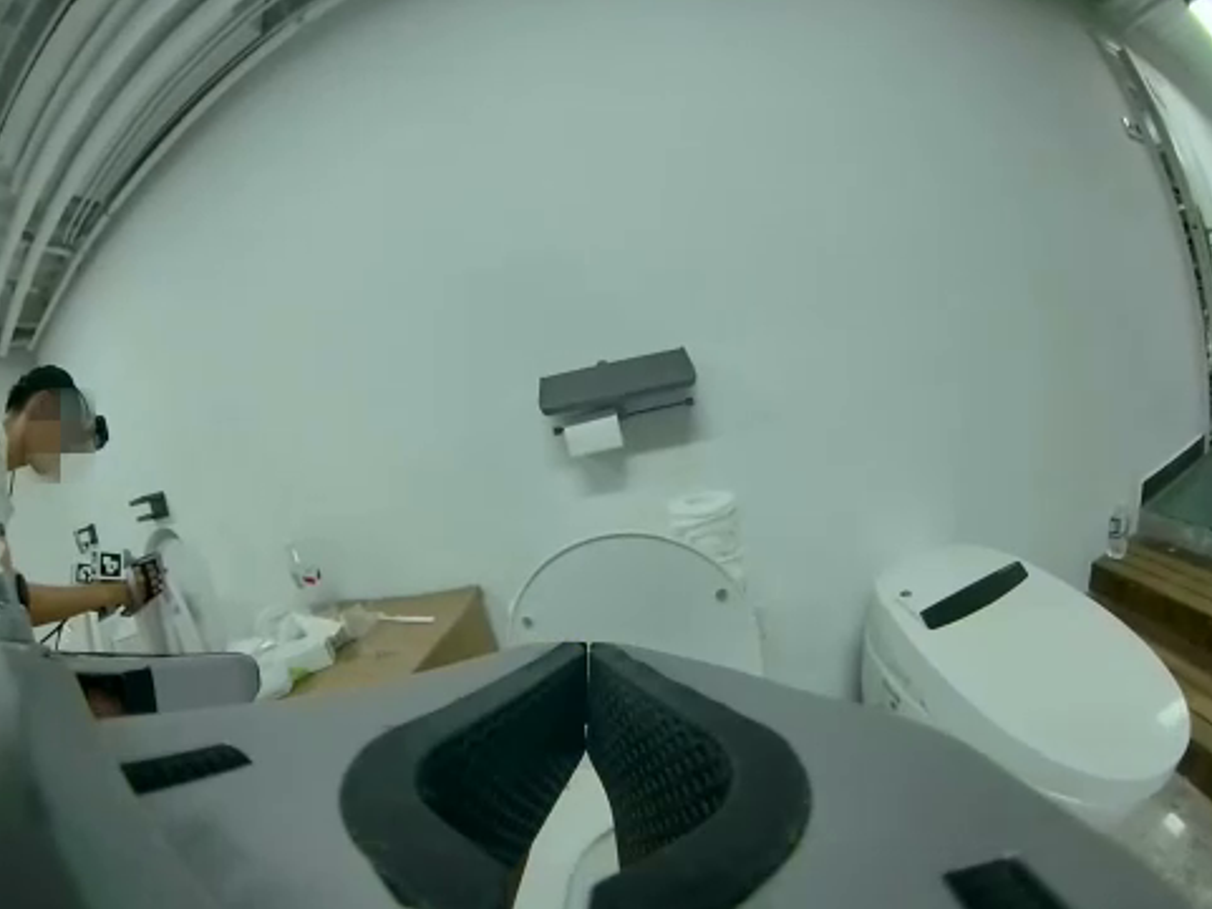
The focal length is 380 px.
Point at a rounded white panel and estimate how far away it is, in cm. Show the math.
Location: (641, 592)
Endpoints: (529, 580), (751, 611)
Span in pixels = √((751 − 529)² + (611 − 580)²) = 224 px
Real span ≈ 31.1 cm
Depth = focal length × real span ÷ span in pixels = 380 × 31.1 ÷ 224 = 52.8 cm
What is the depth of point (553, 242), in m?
0.712
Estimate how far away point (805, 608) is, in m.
0.770
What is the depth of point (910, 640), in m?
0.506
